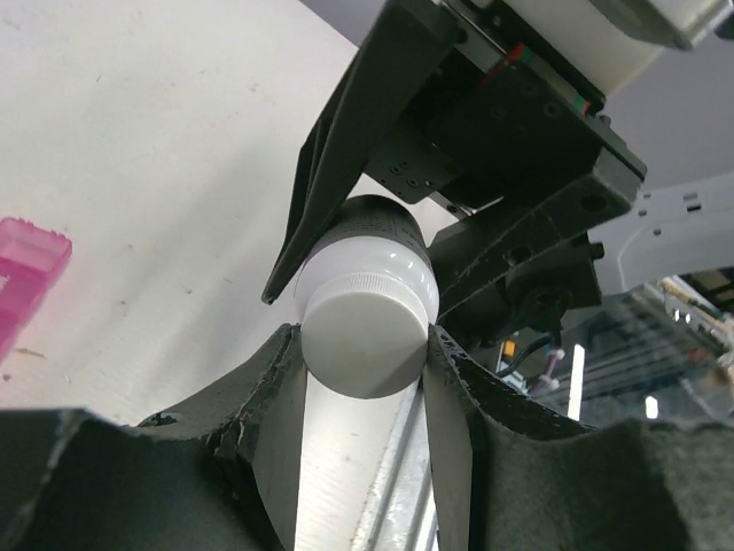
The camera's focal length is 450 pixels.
Input: For a two-finger grasp, how wide is the white bottle?
[A] 9.2 cm
[B] 4.7 cm
Output: [B] 4.7 cm
Input: Width of the white cap at 365,320 please.
[A] 3.6 cm
[B] 5.6 cm
[C] 2.4 cm
[D] 8.7 cm
Output: [A] 3.6 cm
Input: i need the depth for the white bottle
[A] 12.9 cm
[B] 20.0 cm
Output: [A] 12.9 cm
Input: What's the range from the camera to the white cap at 365,320?
[A] 27.3 cm
[B] 13.0 cm
[C] 57.4 cm
[D] 6.2 cm
Output: [B] 13.0 cm
Input: Calculate the distance from the white bottle at 365,287 to the white cap at 365,320.
[A] 2.1 cm
[B] 1.0 cm
Output: [B] 1.0 cm
